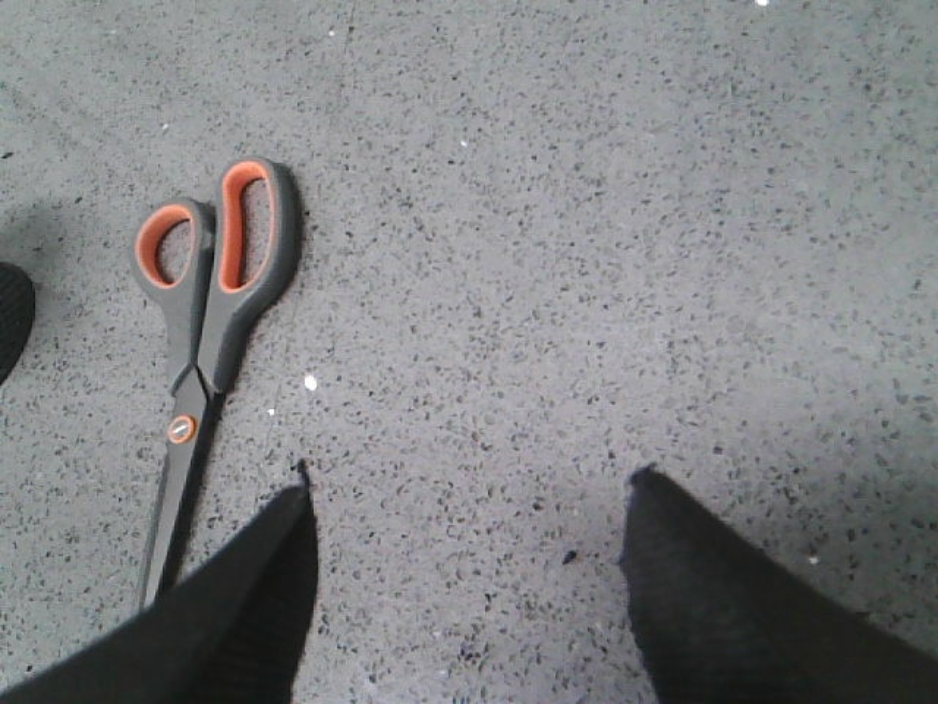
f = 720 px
The forward offset of the scissors from the gripper's fingertips along the approach axis is 0.174 metres.
Centering the tool tip on the scissors calls for a sideways translation of 0.103 metres left.
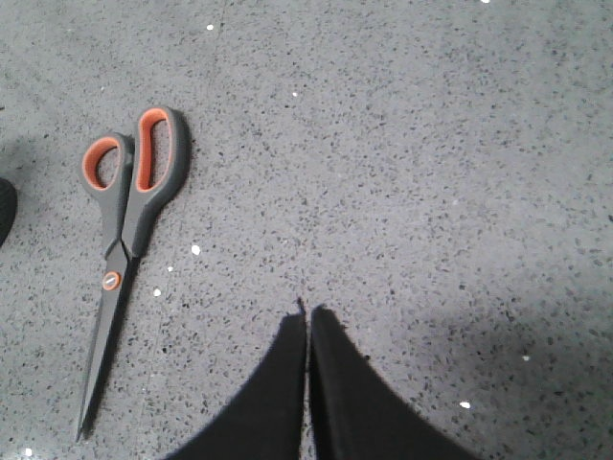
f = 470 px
The forward offset of the scissors from the gripper's fingertips along the approach axis is 0.174 metres.
Centering the tool tip on the scissors calls for a sideways translation of 0.107 metres left.
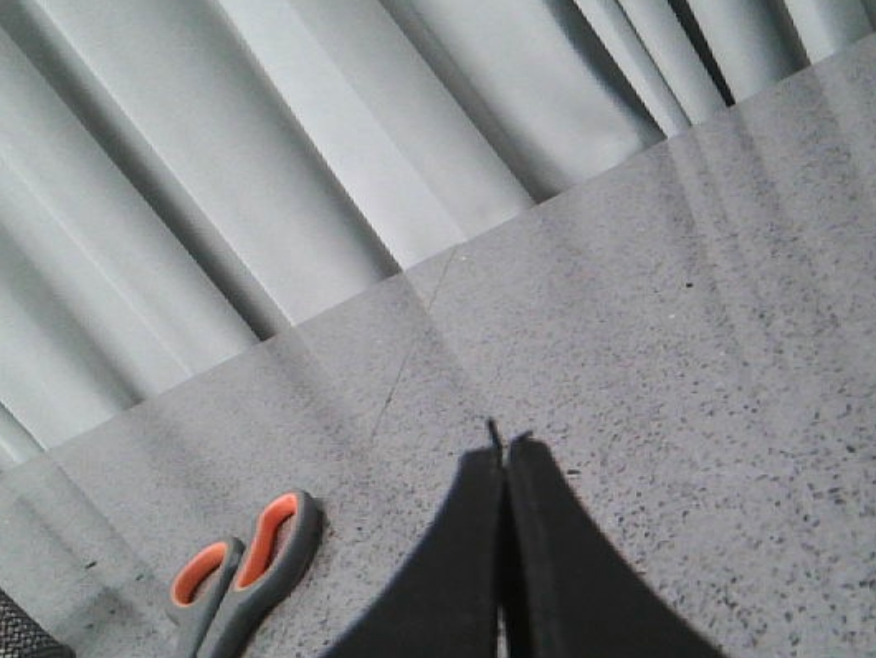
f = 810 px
The forward offset of the scissors at (225,591) from the gripper's fingertips along the approach axis is 0.185 metres.
Centering the tool tip on the scissors at (225,591) calls for a sideways translation of 0.120 metres left.
